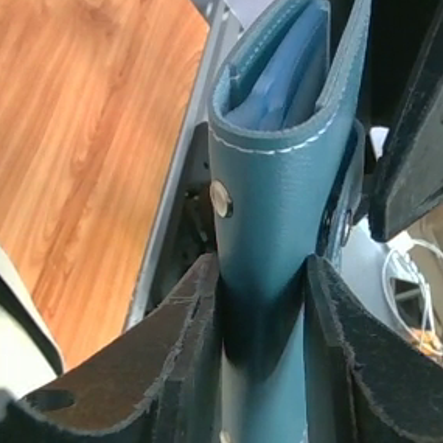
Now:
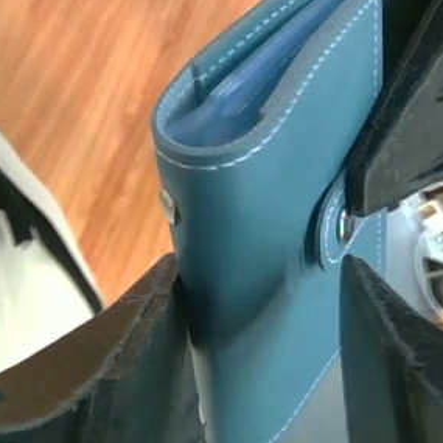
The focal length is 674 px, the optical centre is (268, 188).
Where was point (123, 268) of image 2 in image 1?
[81, 313]
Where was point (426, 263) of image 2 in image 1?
[395, 283]
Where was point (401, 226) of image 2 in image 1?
[368, 247]
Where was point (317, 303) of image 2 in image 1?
hidden
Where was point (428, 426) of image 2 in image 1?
on the gripper
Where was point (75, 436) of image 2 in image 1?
on the gripper
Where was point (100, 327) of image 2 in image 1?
on the gripper
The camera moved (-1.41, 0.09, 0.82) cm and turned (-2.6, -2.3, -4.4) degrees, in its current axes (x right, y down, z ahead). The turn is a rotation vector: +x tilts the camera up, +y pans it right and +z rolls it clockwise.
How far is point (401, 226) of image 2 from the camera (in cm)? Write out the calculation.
Same point in image 1: (368, 247)
Lens distortion: small
Corrected for the turn = (368, 247) rotated by (2.6, 2.3, 4.4) degrees = (392, 225)
Shift in x = 392 - 401 = -9 px, too small to triangulate
Depth ≈ 86.9 cm
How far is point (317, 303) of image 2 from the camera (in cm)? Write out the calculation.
Same point in image 1: hidden, so can't triangulate
Depth ≈ 16.2 cm
